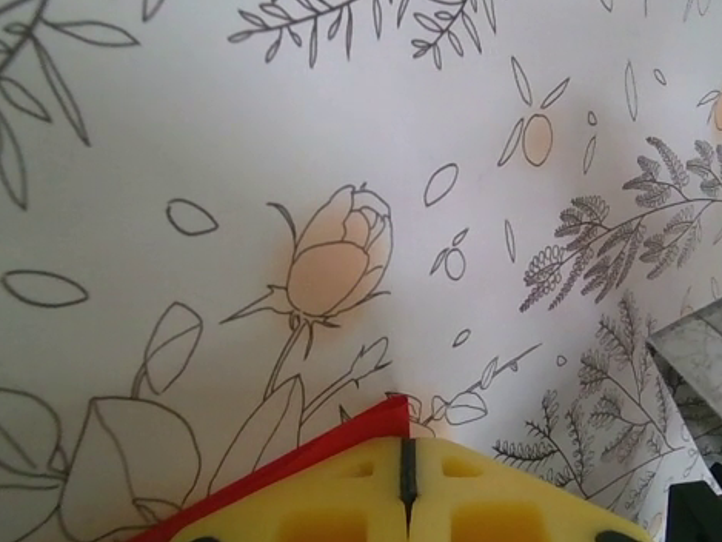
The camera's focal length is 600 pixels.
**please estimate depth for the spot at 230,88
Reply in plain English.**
Seen from the camera, the spot at 230,88 lies at a depth of 6.6 cm.

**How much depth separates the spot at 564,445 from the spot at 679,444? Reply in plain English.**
The distance from the camera to the spot at 679,444 exceeds that to the spot at 564,445 by 5.3 cm.

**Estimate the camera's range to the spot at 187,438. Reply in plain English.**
The spot at 187,438 sits 7.2 cm from the camera.

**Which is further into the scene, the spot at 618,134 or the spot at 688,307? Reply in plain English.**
In terms of distance to the camera, between the spot at 618,134 and the spot at 688,307 the larger belongs to the spot at 688,307.

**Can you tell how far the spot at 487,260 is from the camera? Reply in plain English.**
The camera depth at the spot at 487,260 is 10.2 cm.

